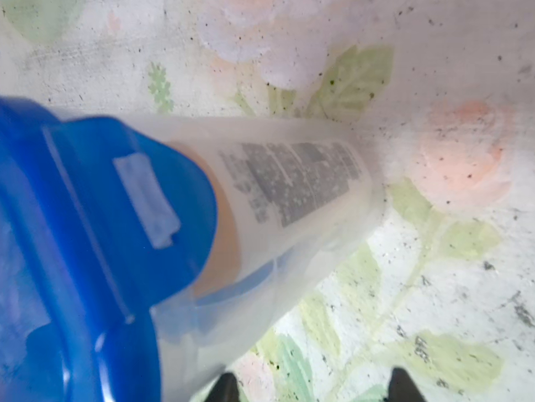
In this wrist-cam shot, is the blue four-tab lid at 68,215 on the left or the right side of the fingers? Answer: left
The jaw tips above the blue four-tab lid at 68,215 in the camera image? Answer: no
